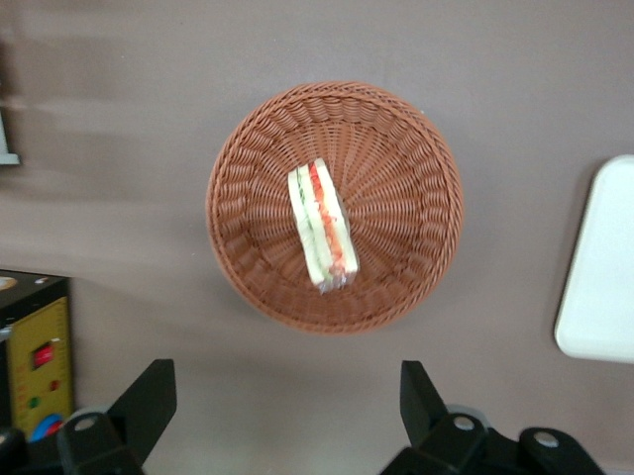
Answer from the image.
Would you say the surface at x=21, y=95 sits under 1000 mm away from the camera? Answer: Yes.
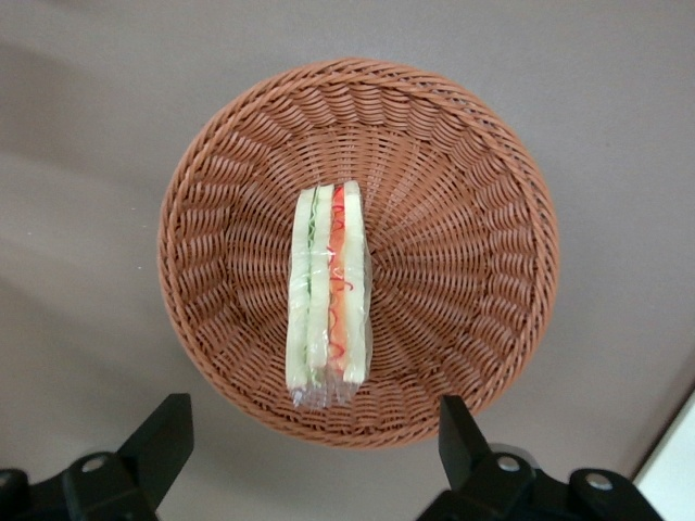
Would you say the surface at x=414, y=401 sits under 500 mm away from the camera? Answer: Yes.
